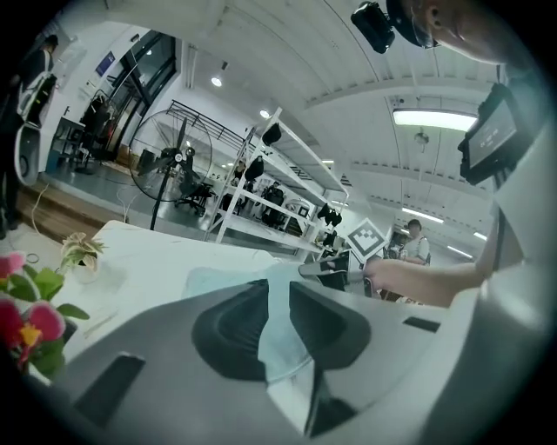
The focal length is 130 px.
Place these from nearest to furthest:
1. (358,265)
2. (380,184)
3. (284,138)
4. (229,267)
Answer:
(358,265) → (229,267) → (284,138) → (380,184)

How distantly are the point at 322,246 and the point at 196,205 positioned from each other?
2.616 meters

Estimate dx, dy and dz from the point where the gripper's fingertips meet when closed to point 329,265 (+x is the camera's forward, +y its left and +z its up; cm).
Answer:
(13.8, -9.6, -4.1)

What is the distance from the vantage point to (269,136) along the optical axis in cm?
117.3

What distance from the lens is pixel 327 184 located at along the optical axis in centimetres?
243.6

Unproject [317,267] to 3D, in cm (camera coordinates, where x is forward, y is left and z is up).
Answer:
(26.1, -8.3, -10.1)

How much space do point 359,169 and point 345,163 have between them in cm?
35.7

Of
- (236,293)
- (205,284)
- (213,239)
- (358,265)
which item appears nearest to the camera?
(236,293)

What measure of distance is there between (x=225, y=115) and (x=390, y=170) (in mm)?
7024

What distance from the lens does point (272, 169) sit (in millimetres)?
1590

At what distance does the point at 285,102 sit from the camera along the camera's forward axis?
169.0 centimetres

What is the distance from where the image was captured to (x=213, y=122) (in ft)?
16.770

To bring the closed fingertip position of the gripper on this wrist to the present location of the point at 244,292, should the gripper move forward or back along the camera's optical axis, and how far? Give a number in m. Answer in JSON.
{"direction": "back", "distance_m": 0.026}

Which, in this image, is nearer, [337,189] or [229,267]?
[229,267]

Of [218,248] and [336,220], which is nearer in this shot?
[218,248]

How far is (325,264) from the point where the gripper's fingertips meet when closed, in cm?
17.3

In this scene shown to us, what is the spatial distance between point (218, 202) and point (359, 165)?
3227 mm

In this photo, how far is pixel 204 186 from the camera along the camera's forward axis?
2.246 meters

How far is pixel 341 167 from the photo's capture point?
285.6cm

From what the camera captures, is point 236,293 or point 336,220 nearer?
point 236,293

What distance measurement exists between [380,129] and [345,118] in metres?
0.627

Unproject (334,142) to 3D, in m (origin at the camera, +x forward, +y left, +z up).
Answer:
(2.485, -1.230, 1.654)

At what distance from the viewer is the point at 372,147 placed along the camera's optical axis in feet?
6.825

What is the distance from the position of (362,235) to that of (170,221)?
200.4 centimetres

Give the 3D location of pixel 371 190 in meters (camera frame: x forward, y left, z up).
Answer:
(3.842, -3.148, 0.961)

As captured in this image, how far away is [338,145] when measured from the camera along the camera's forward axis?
2.561 meters

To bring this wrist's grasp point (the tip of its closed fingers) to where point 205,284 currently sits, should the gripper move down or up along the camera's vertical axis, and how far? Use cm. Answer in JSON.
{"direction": "down", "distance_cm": 11.0}
